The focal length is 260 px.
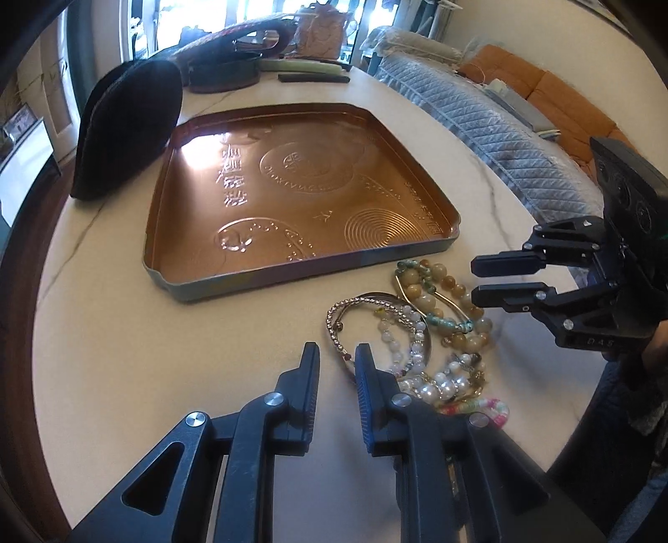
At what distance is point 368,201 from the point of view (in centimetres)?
21.8

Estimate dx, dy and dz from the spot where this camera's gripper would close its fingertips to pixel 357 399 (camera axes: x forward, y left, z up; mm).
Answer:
(5, -13, -31)

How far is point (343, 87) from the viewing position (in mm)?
403

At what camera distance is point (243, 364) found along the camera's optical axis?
134mm

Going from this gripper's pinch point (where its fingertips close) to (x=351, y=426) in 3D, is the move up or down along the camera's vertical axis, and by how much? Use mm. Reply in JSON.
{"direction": "down", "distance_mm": 45}

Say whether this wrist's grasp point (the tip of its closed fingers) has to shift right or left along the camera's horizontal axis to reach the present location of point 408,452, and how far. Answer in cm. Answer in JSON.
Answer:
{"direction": "right", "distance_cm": 2.0}

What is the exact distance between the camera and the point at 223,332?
0.462 ft

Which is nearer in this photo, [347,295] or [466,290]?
[347,295]

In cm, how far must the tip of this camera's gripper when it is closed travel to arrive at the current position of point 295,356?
2.6

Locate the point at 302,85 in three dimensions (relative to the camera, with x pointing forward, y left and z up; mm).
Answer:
(377, 61, 373)

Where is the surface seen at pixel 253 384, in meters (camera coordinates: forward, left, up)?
(0.130, 0.045, -0.056)

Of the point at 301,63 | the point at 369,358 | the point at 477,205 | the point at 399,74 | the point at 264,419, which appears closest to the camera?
the point at 264,419

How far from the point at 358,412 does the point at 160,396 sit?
11.6 cm

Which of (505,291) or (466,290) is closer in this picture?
(505,291)

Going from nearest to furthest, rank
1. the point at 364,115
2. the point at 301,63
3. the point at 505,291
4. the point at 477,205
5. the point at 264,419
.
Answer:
the point at 264,419 → the point at 505,291 → the point at 477,205 → the point at 364,115 → the point at 301,63

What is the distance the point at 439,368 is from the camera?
15.4 centimetres

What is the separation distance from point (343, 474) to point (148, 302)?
0.526 feet

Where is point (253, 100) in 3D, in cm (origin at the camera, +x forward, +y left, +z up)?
(31.1, 12.8, 28.5)

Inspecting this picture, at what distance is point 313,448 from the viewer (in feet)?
0.385

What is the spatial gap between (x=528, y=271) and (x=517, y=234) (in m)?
0.138

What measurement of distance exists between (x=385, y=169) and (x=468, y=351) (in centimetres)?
19.9

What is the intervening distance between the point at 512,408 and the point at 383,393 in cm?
14.3

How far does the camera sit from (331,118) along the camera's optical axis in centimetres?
29.9

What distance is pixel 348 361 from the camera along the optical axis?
0.143 meters

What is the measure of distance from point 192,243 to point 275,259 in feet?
0.212

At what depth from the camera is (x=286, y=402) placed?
7.6 cm

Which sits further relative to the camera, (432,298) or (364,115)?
(364,115)
